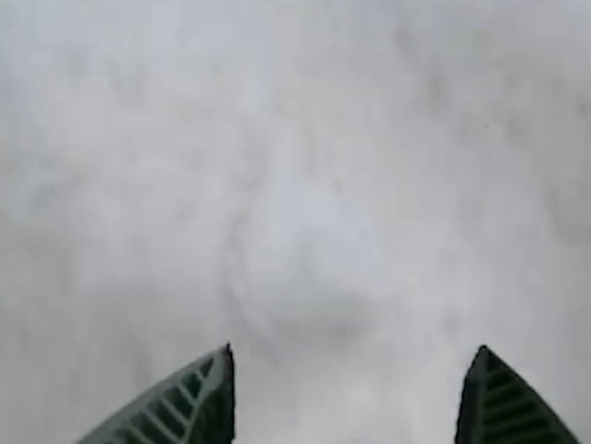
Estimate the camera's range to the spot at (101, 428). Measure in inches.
approximately 4.0 inches
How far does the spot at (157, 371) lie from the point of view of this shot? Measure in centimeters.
approximately 14.7 centimeters
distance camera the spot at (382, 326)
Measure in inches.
approximately 5.6 inches
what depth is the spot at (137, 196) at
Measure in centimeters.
approximately 14.7 centimeters
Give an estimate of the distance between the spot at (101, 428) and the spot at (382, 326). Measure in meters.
approximately 0.063 meters
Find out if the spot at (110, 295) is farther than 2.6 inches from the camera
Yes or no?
yes
